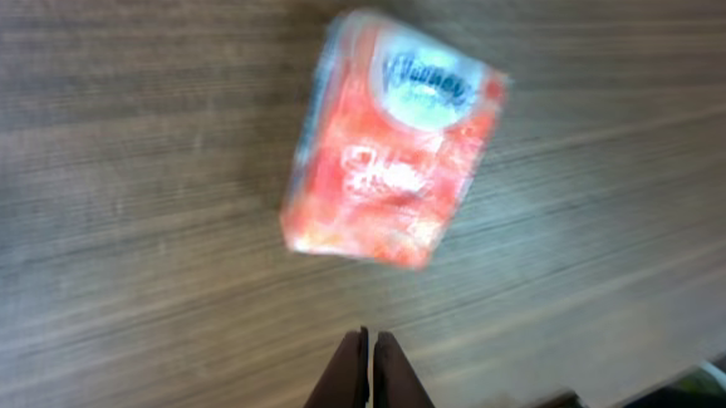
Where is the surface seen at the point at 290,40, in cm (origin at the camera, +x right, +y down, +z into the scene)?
(-2.2, -5.0, 12.4)

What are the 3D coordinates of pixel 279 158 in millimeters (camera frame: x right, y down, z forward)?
(-28, -15, 140)

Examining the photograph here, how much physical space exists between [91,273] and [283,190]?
6.9cm

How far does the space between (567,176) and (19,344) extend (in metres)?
0.230

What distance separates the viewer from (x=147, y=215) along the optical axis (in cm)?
13.3

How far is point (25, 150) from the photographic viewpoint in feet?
0.372

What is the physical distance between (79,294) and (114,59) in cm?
8.0

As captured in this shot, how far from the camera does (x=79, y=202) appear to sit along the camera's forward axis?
124 mm

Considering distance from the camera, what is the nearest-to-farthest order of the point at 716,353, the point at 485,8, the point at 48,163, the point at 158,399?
1. the point at 48,163
2. the point at 485,8
3. the point at 158,399
4. the point at 716,353

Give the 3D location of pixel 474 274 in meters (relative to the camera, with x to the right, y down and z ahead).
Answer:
(0.056, 0.035, 0.203)

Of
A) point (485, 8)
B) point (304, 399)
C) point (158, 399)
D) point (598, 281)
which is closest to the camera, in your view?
point (485, 8)

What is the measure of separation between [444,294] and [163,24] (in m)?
0.162

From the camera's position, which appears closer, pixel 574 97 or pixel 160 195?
pixel 160 195

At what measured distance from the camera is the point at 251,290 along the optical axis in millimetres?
162

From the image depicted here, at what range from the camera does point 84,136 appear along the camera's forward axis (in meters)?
0.117

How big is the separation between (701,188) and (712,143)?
32mm

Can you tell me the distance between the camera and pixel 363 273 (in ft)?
0.582

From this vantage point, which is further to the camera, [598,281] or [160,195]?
[598,281]

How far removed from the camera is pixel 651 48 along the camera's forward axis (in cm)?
17.4

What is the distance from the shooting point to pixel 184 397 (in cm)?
17.5

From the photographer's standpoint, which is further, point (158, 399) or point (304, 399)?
point (304, 399)

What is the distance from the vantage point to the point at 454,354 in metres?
0.230

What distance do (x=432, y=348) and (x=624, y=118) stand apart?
0.492 feet
